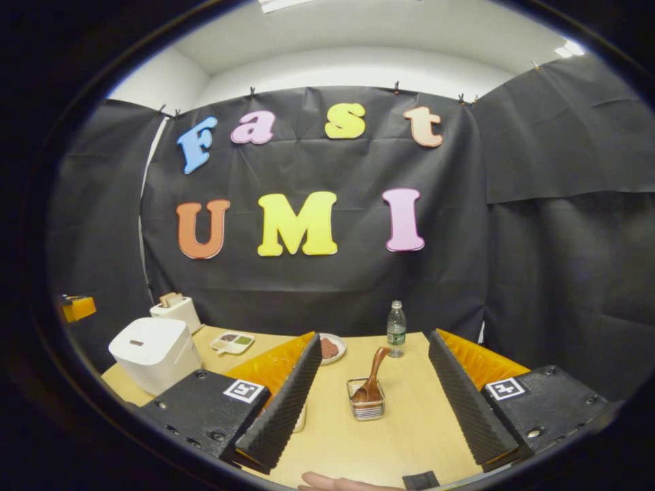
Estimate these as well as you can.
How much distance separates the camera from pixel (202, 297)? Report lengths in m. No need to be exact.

0.93

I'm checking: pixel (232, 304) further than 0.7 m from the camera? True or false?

True

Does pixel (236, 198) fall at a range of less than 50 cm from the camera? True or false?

False

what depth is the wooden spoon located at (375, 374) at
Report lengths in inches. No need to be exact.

16

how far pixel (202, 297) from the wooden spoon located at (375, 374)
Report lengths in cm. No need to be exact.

90

